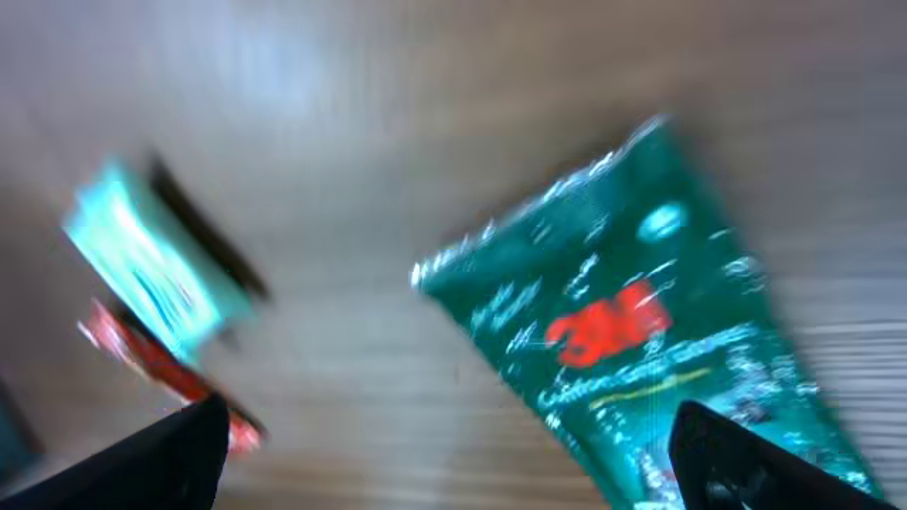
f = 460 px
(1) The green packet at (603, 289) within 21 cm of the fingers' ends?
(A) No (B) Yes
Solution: (B)
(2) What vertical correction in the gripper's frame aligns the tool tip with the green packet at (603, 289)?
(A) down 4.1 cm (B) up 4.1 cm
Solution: (A)
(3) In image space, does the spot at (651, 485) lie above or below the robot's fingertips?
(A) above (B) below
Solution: (B)
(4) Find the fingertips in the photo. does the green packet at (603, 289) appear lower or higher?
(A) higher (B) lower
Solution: (A)
